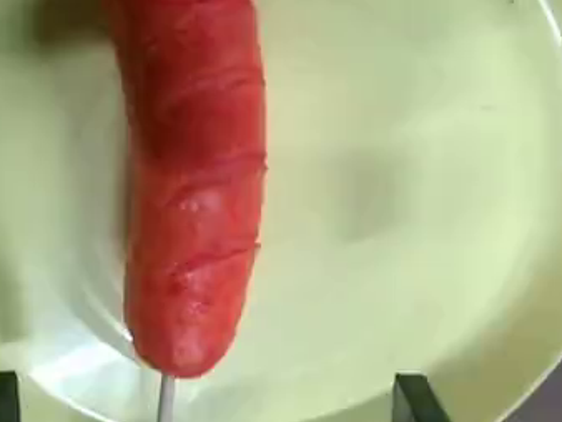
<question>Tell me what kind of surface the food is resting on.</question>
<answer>It is resting on a pale yellow-green, glossy dish with a rounded rim.</answer>
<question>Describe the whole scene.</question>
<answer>A red, sausage-like item with diagonal cuts along it lies on a shiny, pale yellow-green dish, with a thin stick coming out of its lower end. Dark tips, probably the gripper's, show at the bottom of the view.</answer>
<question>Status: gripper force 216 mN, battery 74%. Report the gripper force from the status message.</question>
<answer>216 mN</answer>
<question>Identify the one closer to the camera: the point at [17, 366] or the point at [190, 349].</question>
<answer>The point at [190, 349].</answer>
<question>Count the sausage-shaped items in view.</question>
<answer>There is one sausage-shaped item.</answer>
